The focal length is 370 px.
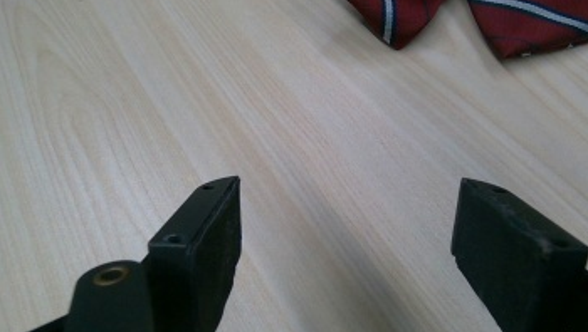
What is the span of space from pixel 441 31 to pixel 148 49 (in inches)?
6.01

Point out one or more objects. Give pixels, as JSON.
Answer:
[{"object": "red striped bow tie", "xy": [477, 2]}]

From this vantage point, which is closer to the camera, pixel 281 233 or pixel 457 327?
pixel 457 327

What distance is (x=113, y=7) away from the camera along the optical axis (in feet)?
0.71

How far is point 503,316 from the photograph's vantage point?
0.07 metres

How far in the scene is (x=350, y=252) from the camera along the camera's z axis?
0.476ft

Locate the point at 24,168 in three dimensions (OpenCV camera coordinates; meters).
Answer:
(-0.131, 0.001, 0.183)

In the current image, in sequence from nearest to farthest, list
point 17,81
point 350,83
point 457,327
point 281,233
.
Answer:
point 457,327 → point 281,233 → point 350,83 → point 17,81

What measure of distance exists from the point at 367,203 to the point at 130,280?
10.6 centimetres

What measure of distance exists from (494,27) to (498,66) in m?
0.02

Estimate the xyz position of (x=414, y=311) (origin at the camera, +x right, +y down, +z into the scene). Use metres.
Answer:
(0.045, 0.054, 0.133)

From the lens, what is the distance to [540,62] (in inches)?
6.48

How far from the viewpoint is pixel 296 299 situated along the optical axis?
141 mm

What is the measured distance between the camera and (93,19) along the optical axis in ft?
0.71

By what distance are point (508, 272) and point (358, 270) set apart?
0.245 feet

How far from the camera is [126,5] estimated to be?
0.707 feet

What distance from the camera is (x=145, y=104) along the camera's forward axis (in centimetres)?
18.7

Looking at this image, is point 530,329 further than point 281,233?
No
